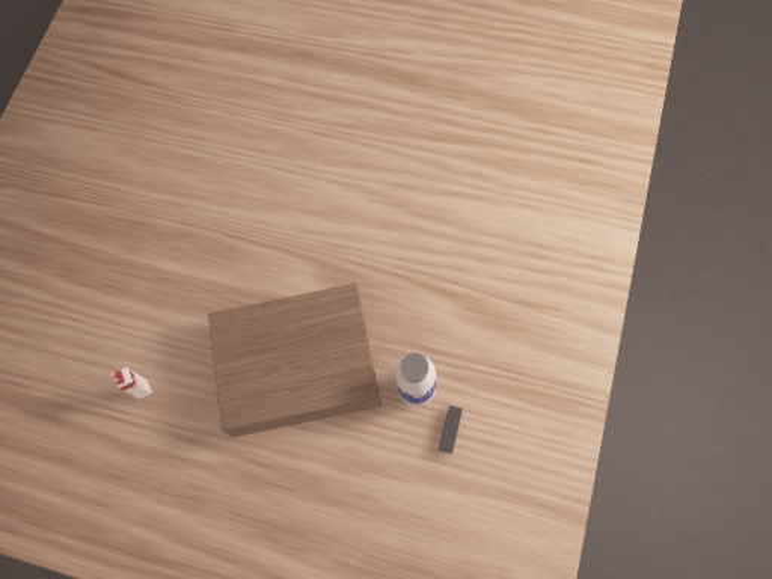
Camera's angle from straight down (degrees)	21
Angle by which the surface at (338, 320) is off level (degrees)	0
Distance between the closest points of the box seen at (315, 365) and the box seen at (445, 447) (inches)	3.0
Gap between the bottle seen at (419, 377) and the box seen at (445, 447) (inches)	0.9
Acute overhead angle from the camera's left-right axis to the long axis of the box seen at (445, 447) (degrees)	75
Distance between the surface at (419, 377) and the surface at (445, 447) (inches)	4.2
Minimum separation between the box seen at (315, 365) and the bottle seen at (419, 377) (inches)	0.9
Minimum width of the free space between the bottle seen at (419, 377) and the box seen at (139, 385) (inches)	11.7
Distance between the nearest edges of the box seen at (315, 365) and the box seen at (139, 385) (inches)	3.5
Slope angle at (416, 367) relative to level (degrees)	1
